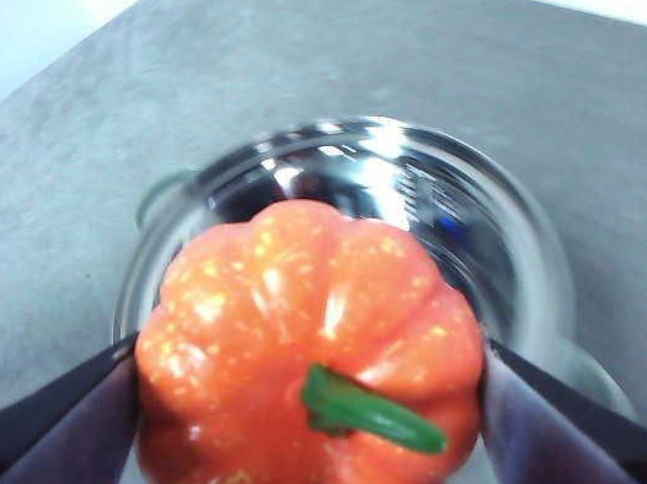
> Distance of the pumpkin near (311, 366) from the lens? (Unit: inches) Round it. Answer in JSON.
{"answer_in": 4}
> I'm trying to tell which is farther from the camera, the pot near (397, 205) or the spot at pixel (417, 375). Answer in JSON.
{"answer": "pot near (397, 205)"}
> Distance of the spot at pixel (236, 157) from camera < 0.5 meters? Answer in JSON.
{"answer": true}
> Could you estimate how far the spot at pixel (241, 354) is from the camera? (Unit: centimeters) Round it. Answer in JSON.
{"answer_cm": 9}
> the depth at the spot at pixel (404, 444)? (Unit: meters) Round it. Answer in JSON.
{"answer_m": 0.08}
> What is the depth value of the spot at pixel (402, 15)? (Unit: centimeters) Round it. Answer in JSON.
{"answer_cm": 64}
